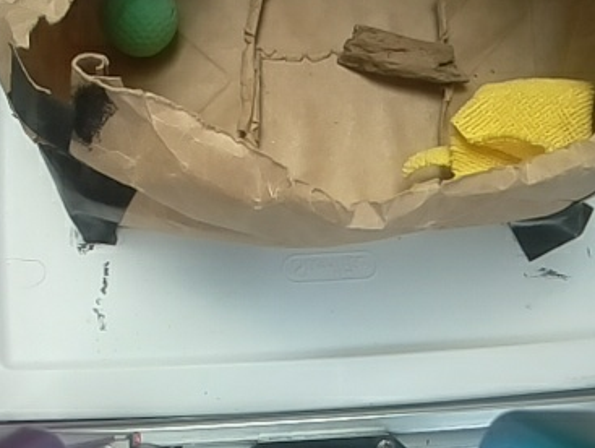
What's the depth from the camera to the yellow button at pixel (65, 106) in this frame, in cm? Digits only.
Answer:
yellow button not found
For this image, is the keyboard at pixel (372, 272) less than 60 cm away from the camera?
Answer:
no keyboard in this image
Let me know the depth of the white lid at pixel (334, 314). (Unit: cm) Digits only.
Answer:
27.6
